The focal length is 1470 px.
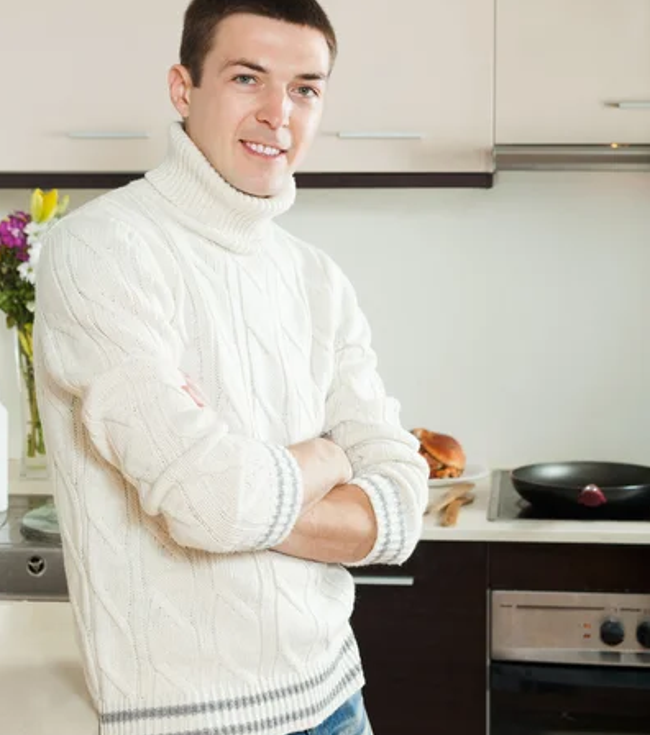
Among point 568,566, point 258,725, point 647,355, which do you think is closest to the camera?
point 258,725

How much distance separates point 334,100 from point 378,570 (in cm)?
88

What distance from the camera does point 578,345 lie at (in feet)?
10.4

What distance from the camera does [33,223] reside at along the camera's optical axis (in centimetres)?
284

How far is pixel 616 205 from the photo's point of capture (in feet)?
10.3

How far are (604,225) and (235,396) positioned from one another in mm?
1627

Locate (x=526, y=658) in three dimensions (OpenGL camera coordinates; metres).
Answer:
(0.36, -0.52, -2.65)

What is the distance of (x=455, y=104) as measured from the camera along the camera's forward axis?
2.78m

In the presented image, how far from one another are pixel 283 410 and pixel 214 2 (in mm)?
501

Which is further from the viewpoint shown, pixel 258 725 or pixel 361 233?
pixel 361 233

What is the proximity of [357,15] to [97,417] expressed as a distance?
1.43 meters

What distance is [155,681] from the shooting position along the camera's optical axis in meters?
1.62

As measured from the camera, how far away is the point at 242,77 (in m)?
1.77

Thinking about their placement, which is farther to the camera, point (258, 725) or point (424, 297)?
point (424, 297)

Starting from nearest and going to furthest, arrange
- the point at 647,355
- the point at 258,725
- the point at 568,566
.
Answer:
the point at 258,725
the point at 568,566
the point at 647,355

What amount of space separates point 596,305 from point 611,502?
623 mm

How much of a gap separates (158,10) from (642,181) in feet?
3.55

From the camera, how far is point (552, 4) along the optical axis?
2.76 meters

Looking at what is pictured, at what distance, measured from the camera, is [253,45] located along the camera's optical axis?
1762 millimetres

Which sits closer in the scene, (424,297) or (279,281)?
(279,281)

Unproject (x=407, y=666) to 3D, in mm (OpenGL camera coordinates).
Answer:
(151, -546, -2678)

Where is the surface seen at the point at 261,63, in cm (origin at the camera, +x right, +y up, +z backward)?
(-8, 36, -176)

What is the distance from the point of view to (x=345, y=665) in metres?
1.81
